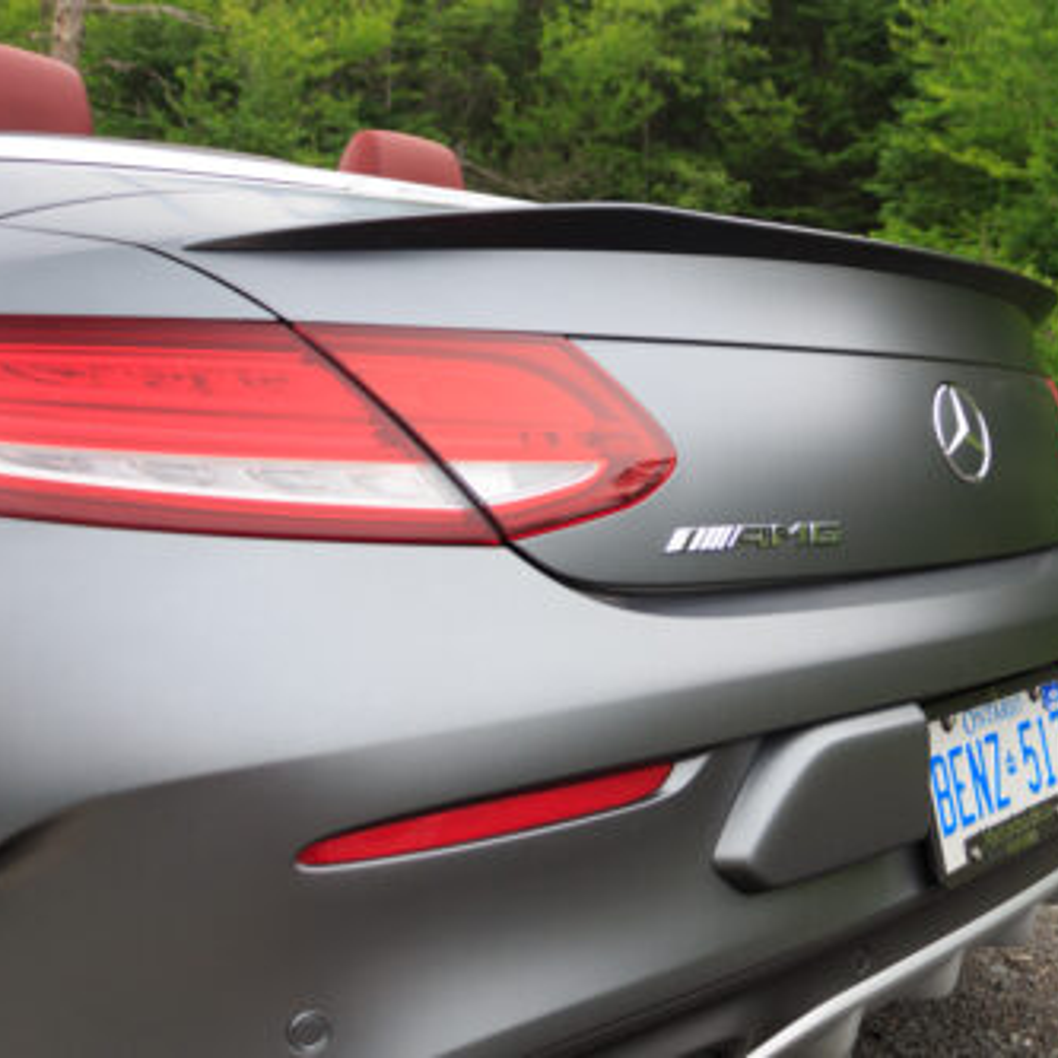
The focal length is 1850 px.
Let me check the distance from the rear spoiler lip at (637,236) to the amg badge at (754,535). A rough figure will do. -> 0.3m.
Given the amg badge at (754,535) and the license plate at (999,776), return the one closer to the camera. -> The amg badge.
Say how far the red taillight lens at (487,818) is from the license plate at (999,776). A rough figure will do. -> 0.6m.
